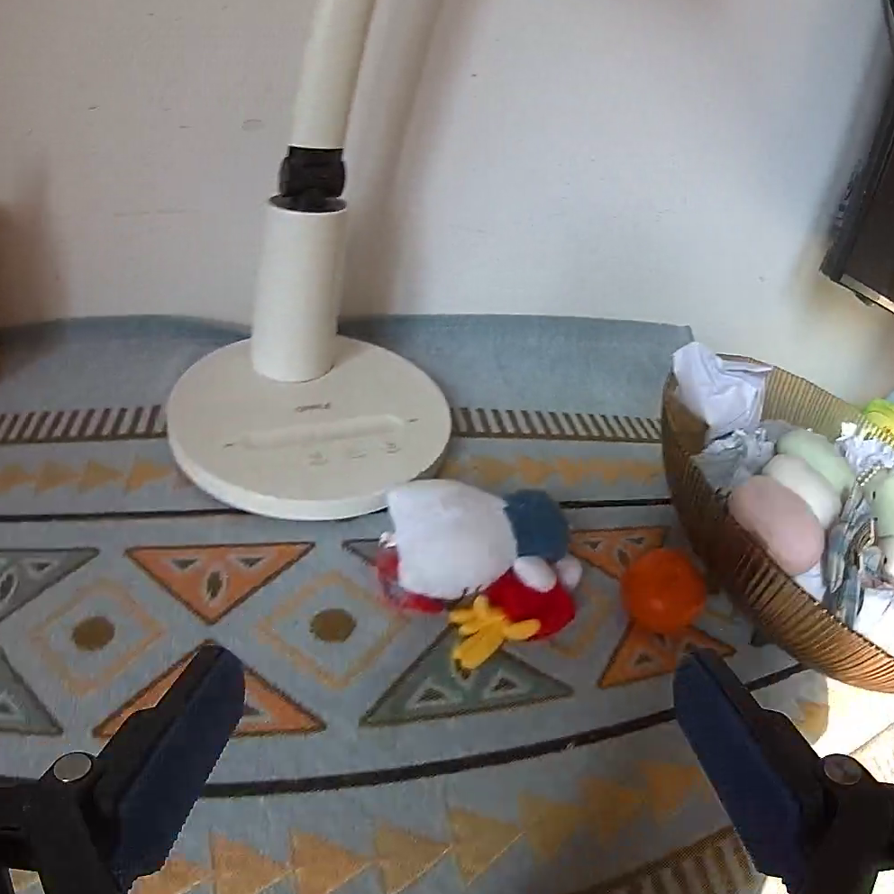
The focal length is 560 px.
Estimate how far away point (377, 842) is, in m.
0.156
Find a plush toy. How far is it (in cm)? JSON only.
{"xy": [457, 539], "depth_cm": 22.0}
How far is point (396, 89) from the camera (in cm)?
26.7
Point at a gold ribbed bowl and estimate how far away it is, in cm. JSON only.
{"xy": [732, 555], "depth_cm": 21.6}
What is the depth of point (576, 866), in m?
0.160
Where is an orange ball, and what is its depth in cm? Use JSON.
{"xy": [662, 588], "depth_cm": 23.5}
